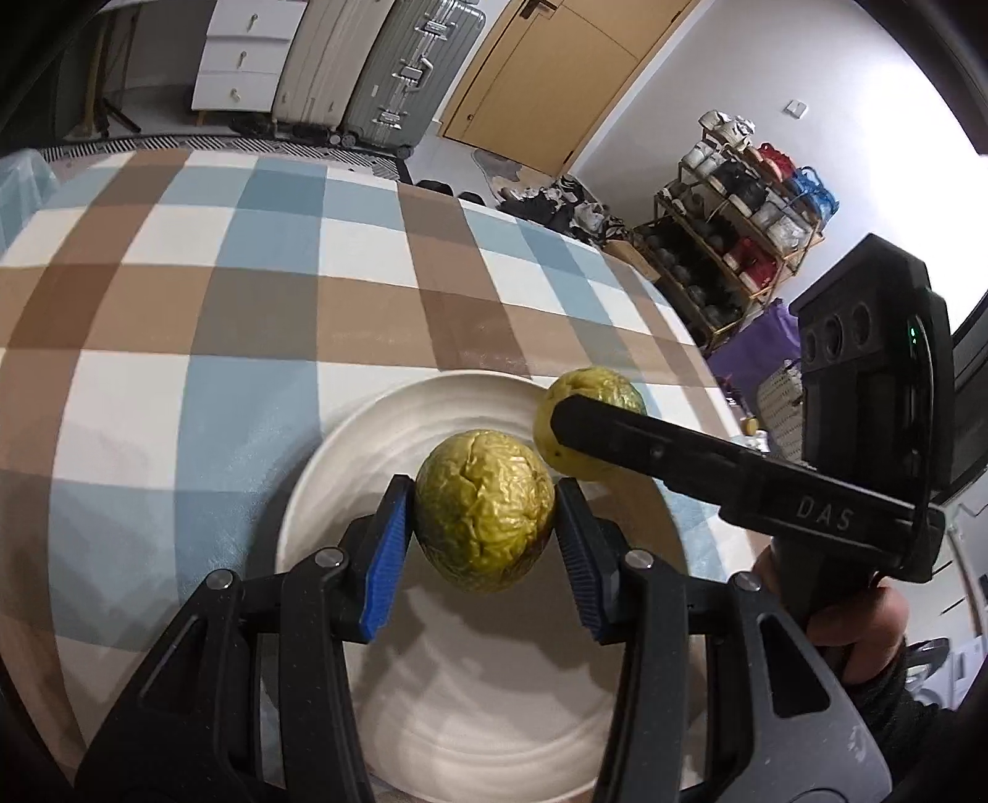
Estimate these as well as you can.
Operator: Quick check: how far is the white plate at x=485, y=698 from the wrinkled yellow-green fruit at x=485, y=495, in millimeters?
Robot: 86 mm.
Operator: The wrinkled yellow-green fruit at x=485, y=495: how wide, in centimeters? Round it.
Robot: 4 cm.
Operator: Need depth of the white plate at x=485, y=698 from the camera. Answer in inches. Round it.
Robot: 4 in.
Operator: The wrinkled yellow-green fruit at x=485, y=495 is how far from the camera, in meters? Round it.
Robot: 0.10 m.
